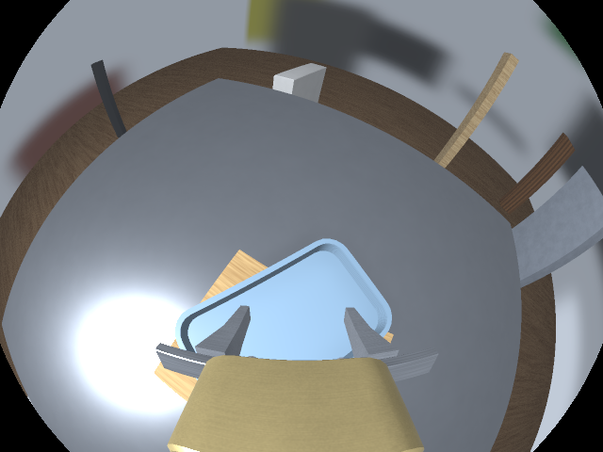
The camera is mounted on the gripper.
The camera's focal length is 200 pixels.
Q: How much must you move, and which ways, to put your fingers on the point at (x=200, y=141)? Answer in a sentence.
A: The point at (x=200, y=141) is 22.7 cm to the left, 20.0 cm up and 31.6 cm forward.
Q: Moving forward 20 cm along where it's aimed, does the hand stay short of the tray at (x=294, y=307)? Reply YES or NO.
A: NO
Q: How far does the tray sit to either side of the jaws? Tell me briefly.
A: Roughly 0.6 cm to the left.
